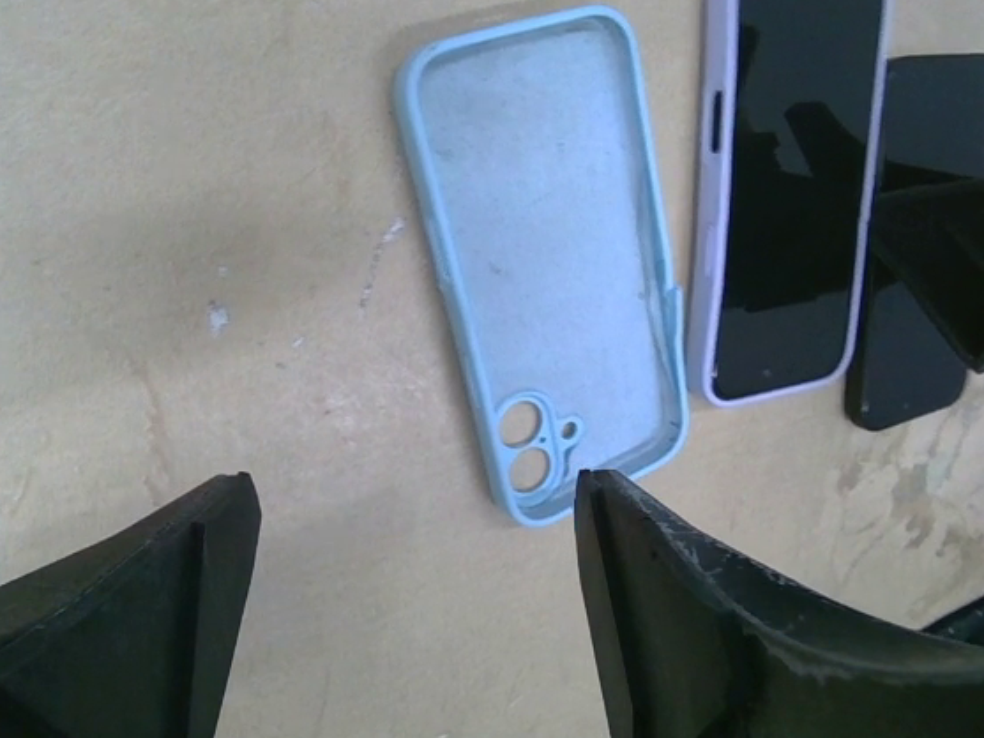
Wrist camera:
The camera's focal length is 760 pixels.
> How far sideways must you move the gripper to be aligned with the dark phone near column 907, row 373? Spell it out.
Right: twenty centimetres
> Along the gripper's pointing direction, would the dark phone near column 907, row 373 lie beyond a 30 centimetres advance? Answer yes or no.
No
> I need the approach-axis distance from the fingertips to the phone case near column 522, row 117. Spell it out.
Twelve centimetres
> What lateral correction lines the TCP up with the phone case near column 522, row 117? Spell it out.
Right: three centimetres
